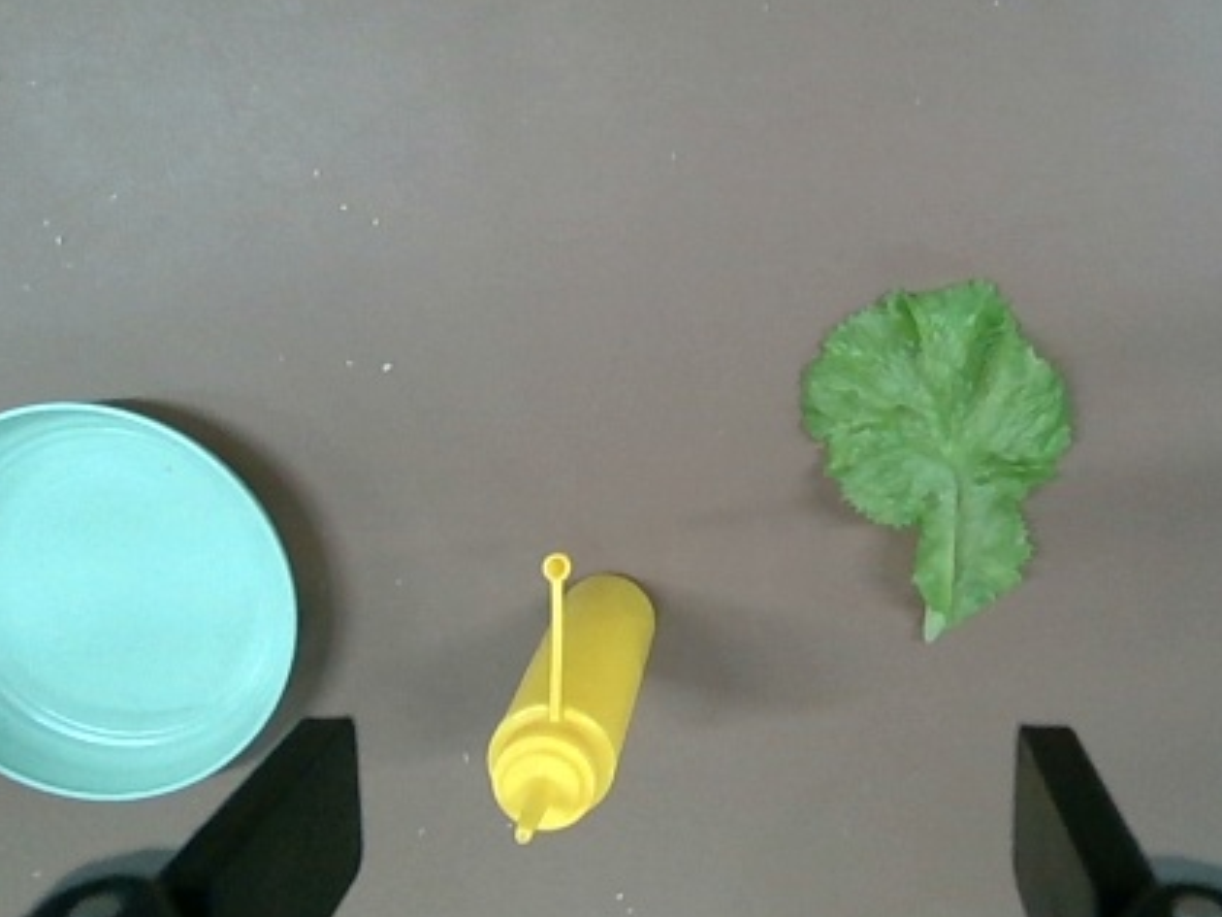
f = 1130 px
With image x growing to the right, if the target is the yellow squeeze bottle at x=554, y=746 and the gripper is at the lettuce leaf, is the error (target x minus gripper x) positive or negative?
Negative
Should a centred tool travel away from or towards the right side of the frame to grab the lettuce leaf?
Towards
